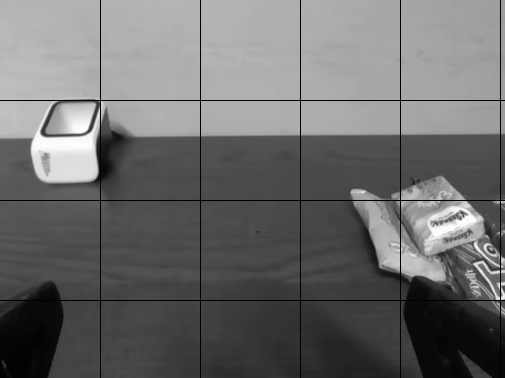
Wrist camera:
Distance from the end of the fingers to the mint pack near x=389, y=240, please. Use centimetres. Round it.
about 28 cm
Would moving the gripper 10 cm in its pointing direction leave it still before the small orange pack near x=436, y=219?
yes
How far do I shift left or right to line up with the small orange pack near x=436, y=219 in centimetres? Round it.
19 cm right
